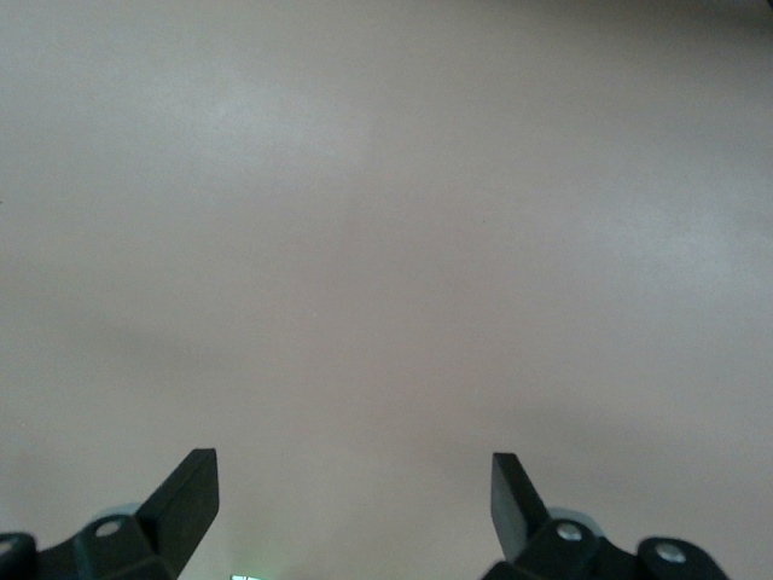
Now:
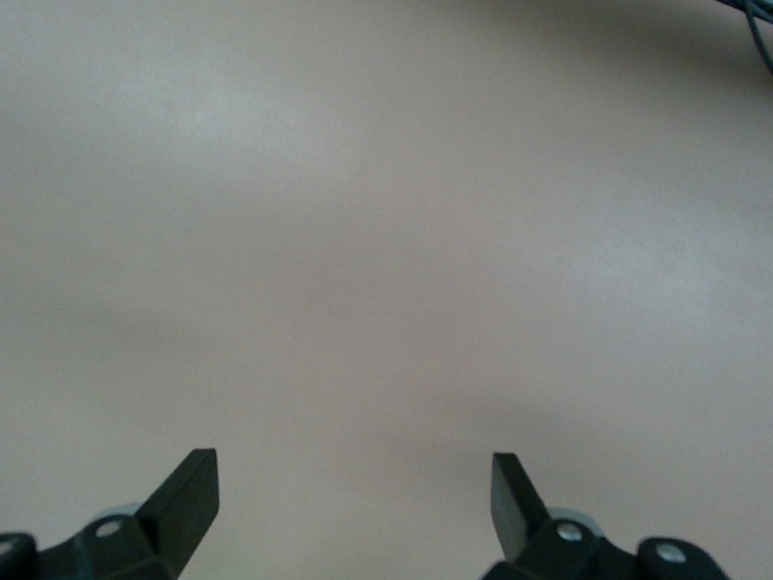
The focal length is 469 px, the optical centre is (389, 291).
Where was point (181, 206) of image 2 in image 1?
[209, 195]
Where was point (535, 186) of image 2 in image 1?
[543, 153]
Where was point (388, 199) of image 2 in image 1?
[400, 176]
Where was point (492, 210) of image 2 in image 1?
[502, 179]
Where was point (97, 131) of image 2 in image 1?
[130, 132]
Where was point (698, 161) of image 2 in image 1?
[708, 115]
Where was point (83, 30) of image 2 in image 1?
[114, 41]
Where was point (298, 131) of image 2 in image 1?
[312, 117]
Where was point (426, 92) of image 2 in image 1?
[431, 70]
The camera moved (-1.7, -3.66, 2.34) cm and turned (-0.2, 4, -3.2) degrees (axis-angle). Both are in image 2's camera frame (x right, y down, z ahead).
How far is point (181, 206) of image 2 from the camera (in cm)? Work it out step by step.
In image 1: (209, 195)
Lens distortion: small
With the camera's turn undone = (209, 195) rotated by (0.2, -4, 3.2) degrees = (176, 179)
Parallax in y = 179 - 206 = -27 px
Pixels from centre = 179 - 291 = -112 px
Depth = (focal length * move down - pixels from centre * move ahead) / parallax = (469 * (-3.66) - (-112) * 2.34) / (-27) = (-1716.54 - (-262.08)) / (-27) = -1454.46 / (-27) = 53.9 cm
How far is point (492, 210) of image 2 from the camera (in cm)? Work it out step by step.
In image 1: (502, 179)
Lens distortion: small
With the camera's turn undone = (502, 179) rotated by (0.2, -4, 3.2) degrees = (474, 184)
Parallax in y = 184 - 210 = -26 px
Pixels from centre = 184 - 291 = -107 px
Depth = (focal length * move down - pixels from centre * move ahead) / parallax = (469 * (-3.66) - (-107) * 2.34) / (-26) = (-1716.54 - (-250.38)) / (-26) = -1466.16 / (-26) = 56.4 cm
